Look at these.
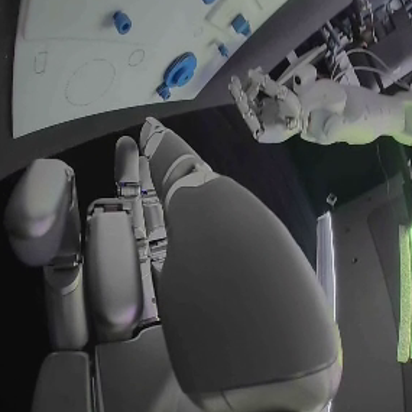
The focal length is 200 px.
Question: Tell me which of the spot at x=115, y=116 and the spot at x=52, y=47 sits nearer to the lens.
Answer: the spot at x=52, y=47

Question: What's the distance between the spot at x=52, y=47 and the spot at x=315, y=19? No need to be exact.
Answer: 0.68m

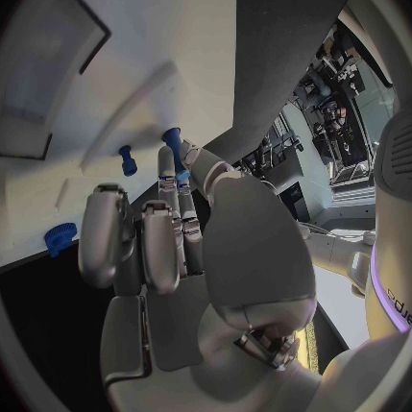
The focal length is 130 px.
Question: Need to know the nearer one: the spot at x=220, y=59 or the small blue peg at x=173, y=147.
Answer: the spot at x=220, y=59

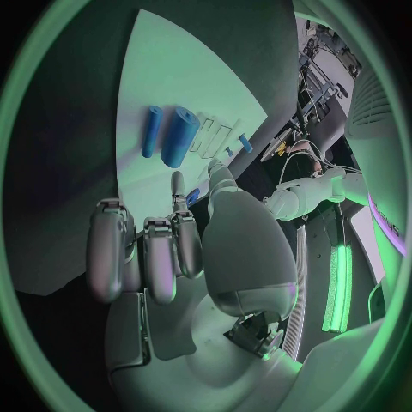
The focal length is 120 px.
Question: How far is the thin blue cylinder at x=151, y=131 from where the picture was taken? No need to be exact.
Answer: 0.10m

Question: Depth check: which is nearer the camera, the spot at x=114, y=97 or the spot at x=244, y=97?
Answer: the spot at x=114, y=97

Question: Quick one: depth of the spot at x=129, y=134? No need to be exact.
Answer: 0.10m

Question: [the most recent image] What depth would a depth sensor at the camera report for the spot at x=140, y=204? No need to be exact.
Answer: 0.23m

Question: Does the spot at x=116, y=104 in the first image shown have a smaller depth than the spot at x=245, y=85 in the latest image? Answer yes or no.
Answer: no

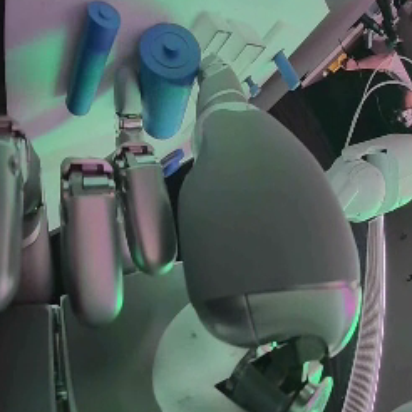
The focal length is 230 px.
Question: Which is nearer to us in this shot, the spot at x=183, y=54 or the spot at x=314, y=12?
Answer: the spot at x=183, y=54

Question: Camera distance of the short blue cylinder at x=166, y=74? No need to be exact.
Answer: 0.10m

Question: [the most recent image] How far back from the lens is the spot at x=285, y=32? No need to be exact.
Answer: 0.21m

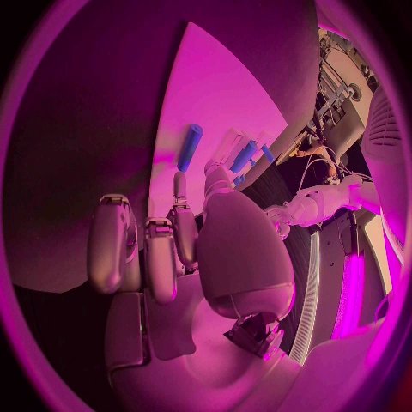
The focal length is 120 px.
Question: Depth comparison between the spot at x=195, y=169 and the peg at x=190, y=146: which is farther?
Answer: the spot at x=195, y=169

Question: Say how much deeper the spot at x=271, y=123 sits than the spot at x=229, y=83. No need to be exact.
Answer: 0.12m

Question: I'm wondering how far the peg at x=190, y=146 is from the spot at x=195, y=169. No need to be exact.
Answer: 0.07m

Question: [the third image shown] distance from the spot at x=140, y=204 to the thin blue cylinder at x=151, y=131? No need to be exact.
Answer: 0.16m

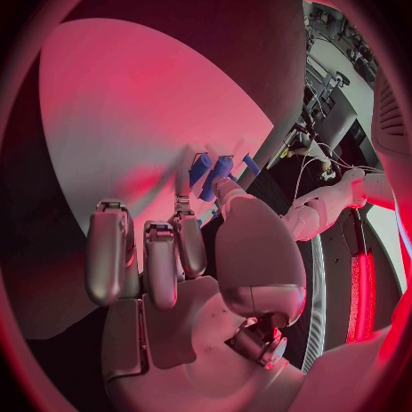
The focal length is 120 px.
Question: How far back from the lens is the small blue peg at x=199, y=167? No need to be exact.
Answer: 0.12m

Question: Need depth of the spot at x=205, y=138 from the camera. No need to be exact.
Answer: 0.13m

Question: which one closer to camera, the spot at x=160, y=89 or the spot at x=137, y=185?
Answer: the spot at x=160, y=89

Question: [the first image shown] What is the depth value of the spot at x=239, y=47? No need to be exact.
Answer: 0.36m

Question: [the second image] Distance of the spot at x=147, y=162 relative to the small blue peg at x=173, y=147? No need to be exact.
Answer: 0.05m

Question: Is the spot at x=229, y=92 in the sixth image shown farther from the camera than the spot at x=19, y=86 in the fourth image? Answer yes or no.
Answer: yes

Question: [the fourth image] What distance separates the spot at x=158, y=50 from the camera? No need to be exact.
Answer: 0.10m

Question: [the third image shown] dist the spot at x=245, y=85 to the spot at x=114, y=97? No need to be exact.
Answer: 0.19m

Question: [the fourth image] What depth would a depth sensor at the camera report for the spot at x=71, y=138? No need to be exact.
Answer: 0.14m

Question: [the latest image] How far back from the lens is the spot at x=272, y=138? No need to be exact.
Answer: 0.35m

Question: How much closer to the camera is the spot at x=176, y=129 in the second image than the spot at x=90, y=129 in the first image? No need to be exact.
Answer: 0.15m

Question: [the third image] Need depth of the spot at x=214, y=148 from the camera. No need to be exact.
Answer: 0.22m

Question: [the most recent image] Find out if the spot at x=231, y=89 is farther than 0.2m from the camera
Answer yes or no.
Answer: no

